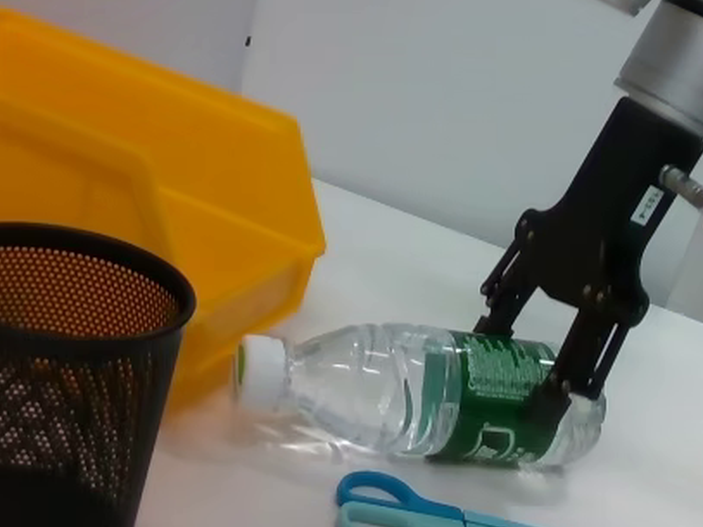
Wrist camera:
**In image pixel coordinates, with x growing rightward, does the bottle at column 399, row 389 have a larger x value than the cap at column 261, row 377?**
yes

**If the scissors at column 425, row 522 stays put and the cap at column 261, row 377 is nudged so they touch, which way is the cap at column 261, row 377 nudged, left or right, as the camera sees it?**
right

